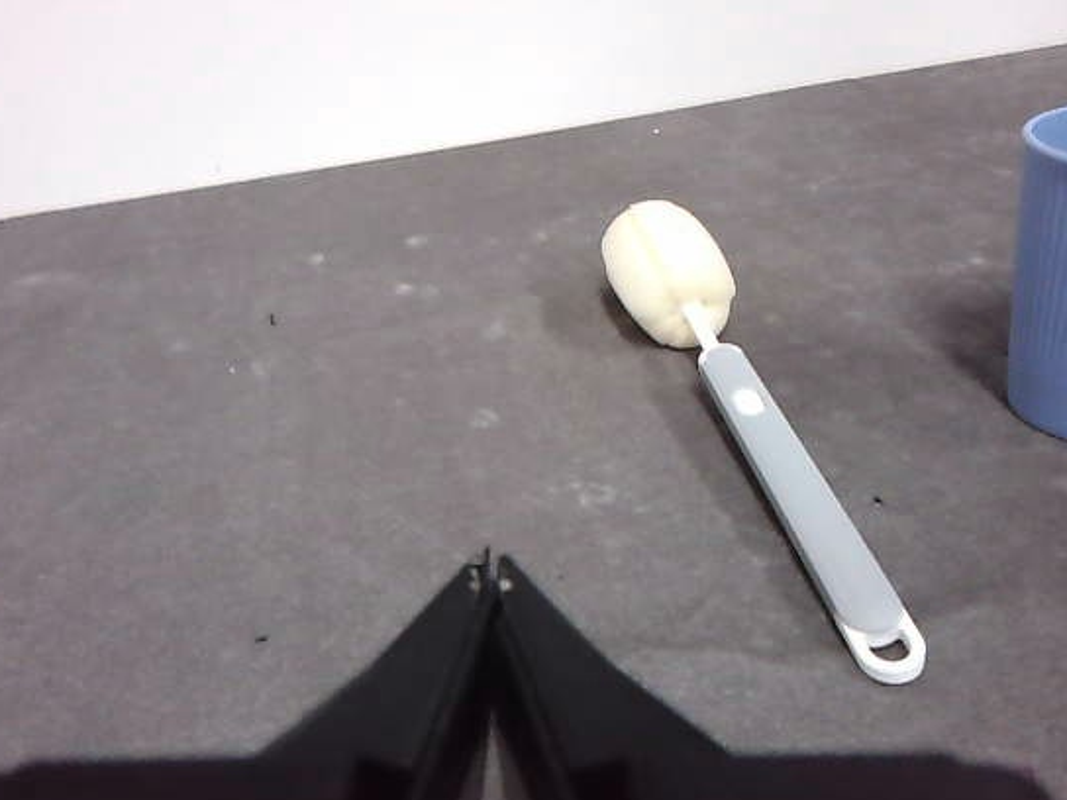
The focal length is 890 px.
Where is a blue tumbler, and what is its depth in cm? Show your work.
Pixel: (1064, 269)
Edge pixels: (1054, 110), (1054, 436)
Apparent size = 436 - 110 = 326 px
Real size ~ 11.9 cm
Depth = focal length * real size / apparent size = 890 * 11.9 / 326 = 32.5 cm
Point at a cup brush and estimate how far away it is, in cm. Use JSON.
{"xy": [769, 446], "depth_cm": 32.1}
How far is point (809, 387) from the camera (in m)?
0.39
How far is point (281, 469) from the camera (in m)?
0.37
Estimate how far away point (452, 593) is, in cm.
11.7
